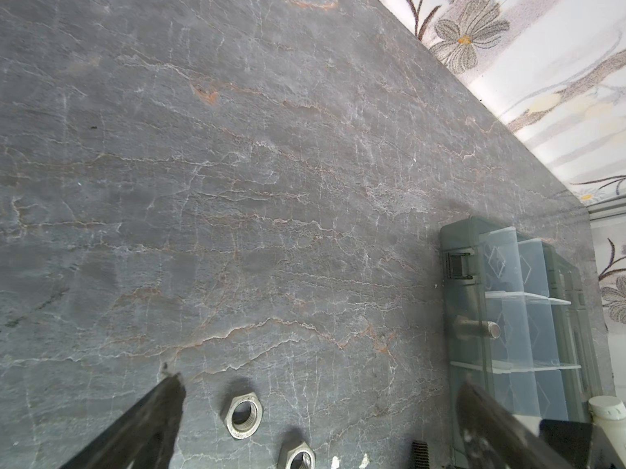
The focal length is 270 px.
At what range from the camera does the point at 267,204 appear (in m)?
0.223

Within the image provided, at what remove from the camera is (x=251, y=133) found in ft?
0.751

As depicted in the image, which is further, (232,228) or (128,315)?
(232,228)

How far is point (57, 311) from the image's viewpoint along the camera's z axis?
14.9cm

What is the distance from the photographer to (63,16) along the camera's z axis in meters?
0.178

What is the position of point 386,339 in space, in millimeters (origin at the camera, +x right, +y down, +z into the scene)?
(70, 94, 259)

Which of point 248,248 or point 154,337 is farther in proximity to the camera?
point 248,248

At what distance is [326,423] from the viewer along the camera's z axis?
0.700ft

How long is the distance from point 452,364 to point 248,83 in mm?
325

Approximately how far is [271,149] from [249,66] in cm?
7.2

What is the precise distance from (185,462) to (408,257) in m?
0.245

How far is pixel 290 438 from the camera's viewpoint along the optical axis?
19.8 centimetres

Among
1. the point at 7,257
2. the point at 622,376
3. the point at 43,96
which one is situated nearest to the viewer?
the point at 7,257

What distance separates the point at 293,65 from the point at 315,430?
29.9 centimetres

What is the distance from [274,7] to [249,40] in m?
0.053

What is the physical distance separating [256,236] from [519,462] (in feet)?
0.604

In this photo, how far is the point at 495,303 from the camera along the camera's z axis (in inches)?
12.41

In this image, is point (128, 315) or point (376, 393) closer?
point (128, 315)

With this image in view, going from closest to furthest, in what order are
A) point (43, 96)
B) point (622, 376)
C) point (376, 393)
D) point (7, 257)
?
point (7, 257) < point (43, 96) < point (376, 393) < point (622, 376)

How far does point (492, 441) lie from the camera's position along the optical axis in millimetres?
70

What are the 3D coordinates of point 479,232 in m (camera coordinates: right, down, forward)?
(0.182, -0.002, 0.298)

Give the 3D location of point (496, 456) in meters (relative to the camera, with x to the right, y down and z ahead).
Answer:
(0.047, 0.053, 0.069)

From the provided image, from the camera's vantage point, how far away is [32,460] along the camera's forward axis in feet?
0.442
